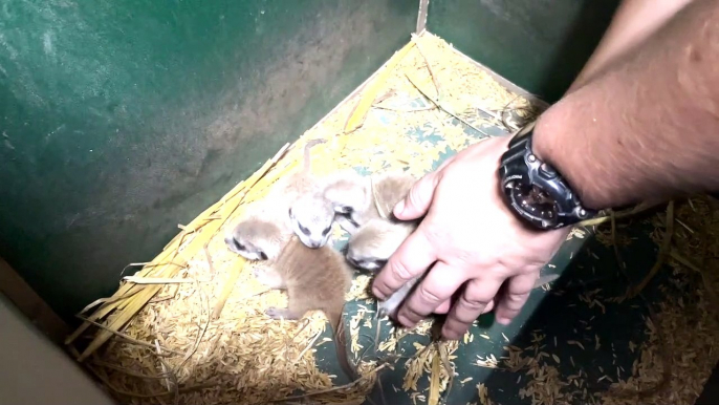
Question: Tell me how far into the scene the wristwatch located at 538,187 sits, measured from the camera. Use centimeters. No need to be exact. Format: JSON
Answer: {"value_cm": 43}

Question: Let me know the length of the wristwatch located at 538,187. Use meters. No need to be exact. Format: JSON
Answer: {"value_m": 0.05}

